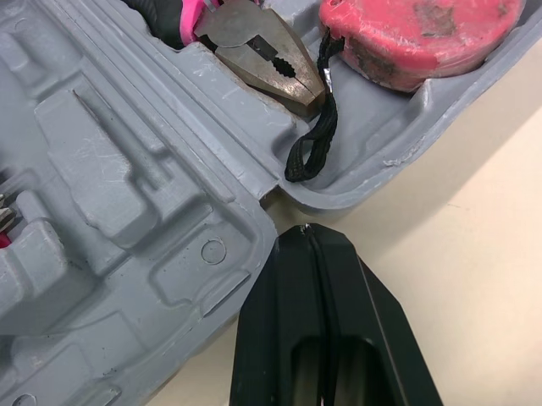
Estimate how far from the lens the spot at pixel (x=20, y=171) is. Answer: Approximately 0.119m.
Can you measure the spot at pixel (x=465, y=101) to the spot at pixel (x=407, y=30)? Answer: It comes to 0.030m.
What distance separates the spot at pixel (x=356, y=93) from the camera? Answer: Estimated at 0.117m.
